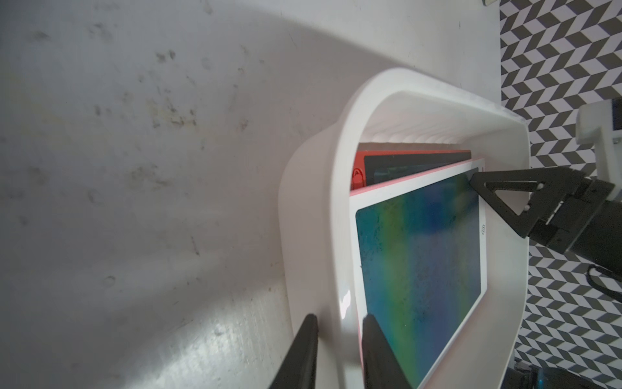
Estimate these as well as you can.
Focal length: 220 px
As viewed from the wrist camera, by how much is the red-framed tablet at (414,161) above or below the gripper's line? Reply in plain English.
In tool coordinates, the vertical delta from the gripper's pointing axis to the red-framed tablet at (414,161) is 39 mm up.

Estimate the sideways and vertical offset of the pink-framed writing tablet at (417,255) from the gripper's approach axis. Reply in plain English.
The sideways and vertical offset from the gripper's axis to the pink-framed writing tablet at (417,255) is 72 mm right and 21 mm down.

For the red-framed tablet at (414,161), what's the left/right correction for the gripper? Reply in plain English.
Seen from the wrist camera, the red-framed tablet at (414,161) is offset from the fingertips by 71 mm right.

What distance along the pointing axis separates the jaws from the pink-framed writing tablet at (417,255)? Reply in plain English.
The pink-framed writing tablet at (417,255) lies ahead of the gripper tips, along the gripper axis, by 71 mm.

